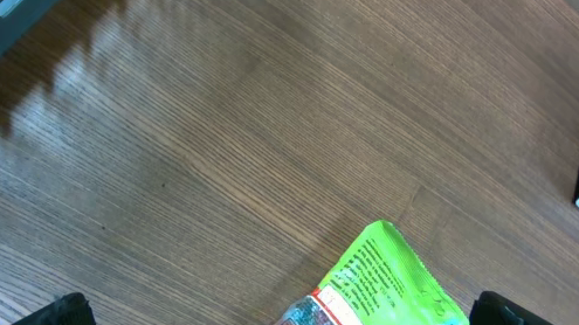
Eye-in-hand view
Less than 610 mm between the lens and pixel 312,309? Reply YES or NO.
YES
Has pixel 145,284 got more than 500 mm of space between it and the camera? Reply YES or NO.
NO
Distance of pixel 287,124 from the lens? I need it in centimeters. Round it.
roughly 29 cm
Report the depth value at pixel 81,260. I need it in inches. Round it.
roughly 9 in
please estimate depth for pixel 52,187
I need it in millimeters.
roughly 229 mm
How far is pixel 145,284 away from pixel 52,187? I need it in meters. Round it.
roughly 0.08 m
